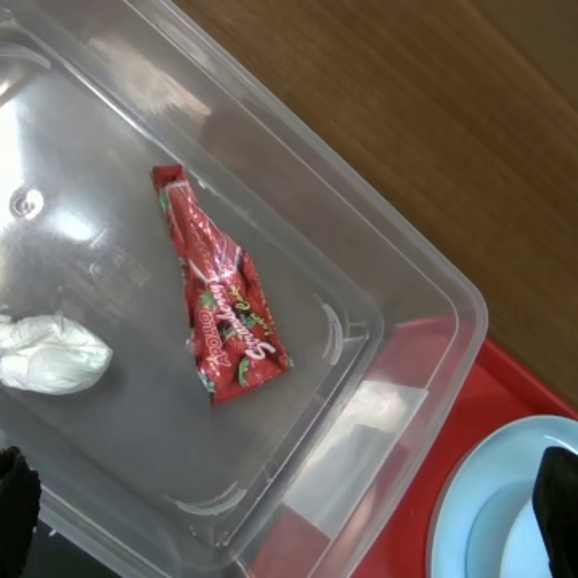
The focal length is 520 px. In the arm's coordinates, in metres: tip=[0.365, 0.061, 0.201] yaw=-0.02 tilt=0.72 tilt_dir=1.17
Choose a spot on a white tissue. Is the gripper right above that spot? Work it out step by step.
White tissue: at (52, 355)
Spot straight below the gripper: (167, 423)
Offset right in the image ≈ -0.060 m
Offset up in the image ≈ 0.033 m
Image right, in the arm's axes = (cos(yaw), sin(yaw)) = (cos(-0.02), sin(-0.02)) = (1.000, -0.020)
Image up, in the arm's axes = (-sin(yaw), cos(yaw)) = (0.020, 1.000)
Move = offset right * image right + offset up * image up = -0.060 * (1.000, -0.020) + 0.033 * (0.020, 1.000) = (-0.059, 0.034) m
Goal = tip + move = (0.365, 0.061) + (-0.059, 0.034) = (0.306, 0.095) m
Distance to move = sqrt((-0.059)^2 + 0.034^2) = 0.068 m
Lined up (within 0.02 m)? 0.068 >= 0.02, so no
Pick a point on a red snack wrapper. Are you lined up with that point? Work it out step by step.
Red snack wrapper: at (241, 354)
Spot straight below the gripper: (167, 423)
Offset right in the image ≈ 0.037 m
Offset up in the image ≈ 0.040 m
Image right, in the arm's axes = (cos(yaw), sin(yaw)) = (cos(-0.02), sin(-0.02)) = (1.000, -0.020)
Image up, in the arm's axes = (-sin(yaw), cos(yaw)) = (0.020, 1.000)
Move = offset right * image right + offset up * image up = 0.037 * (1.000, -0.020) + 0.040 * (0.020, 1.000) = (0.038, 0.039) m
Goal = tip + move = (0.365, 0.061) + (0.038, 0.039) = (0.403, 0.100) m
Distance to move = sqrt(0.038^2 + 0.039^2) = 0.054 m
Lined up (within 0.02 m)? 0.054 >= 0.02, so no
